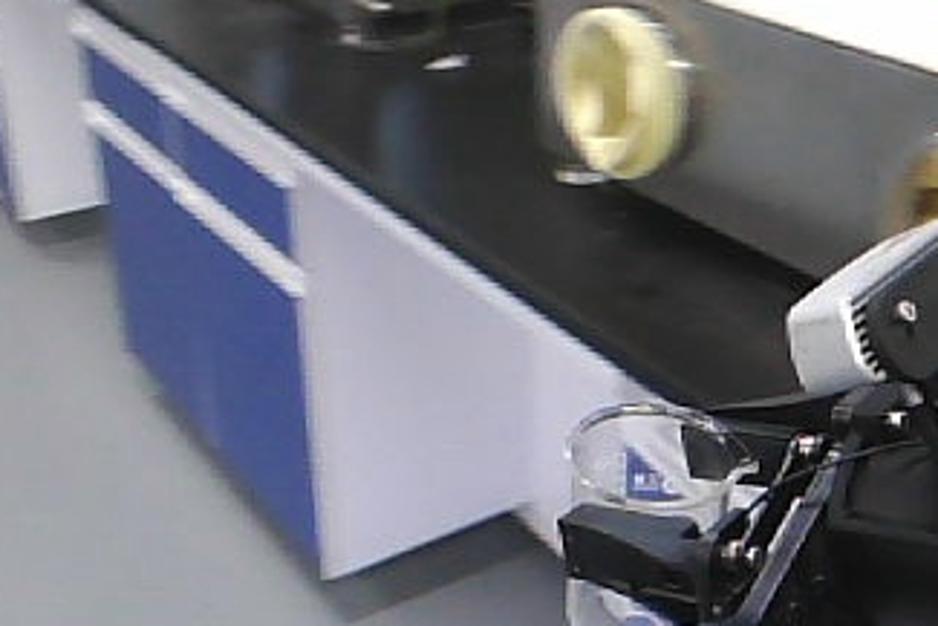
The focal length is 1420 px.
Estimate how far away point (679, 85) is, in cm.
123.5
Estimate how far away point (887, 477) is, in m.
0.38
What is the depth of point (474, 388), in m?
1.99
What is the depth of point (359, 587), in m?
2.06
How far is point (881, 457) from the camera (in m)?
0.39
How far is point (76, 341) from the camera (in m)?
2.80
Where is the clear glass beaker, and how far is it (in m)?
(705, 457), 0.483 m
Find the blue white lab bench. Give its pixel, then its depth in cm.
(382, 261), 181.8 cm
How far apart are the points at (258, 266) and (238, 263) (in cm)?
6.1
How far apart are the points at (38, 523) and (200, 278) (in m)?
0.59
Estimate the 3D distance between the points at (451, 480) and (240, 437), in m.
0.31
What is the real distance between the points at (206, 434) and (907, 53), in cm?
140.2
